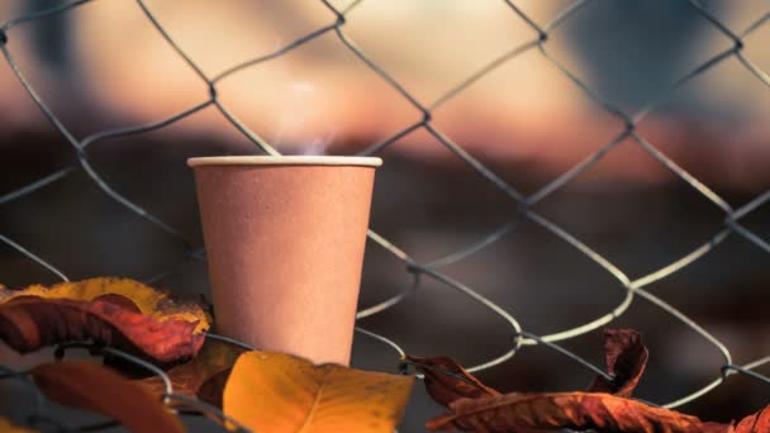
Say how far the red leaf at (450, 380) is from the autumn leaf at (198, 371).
Taking depth into account, the red leaf at (450, 380) and the autumn leaf at (198, 371) are 0.105 metres apart.
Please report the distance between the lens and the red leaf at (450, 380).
Along the camera's viewing axis, the red leaf at (450, 380) is 0.535 metres out.
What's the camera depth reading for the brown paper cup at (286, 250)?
The scene depth at the brown paper cup at (286, 250) is 0.531 metres.
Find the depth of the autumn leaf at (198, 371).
The range from the camera to the autumn leaf at (198, 371) is 0.516 metres.
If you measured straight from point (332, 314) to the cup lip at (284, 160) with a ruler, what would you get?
Measured point to point, point (332, 314) and the cup lip at (284, 160) are 0.071 metres apart.
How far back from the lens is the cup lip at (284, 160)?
From the viewpoint of this photo, the cup lip at (284, 160) is 0.520 metres away.
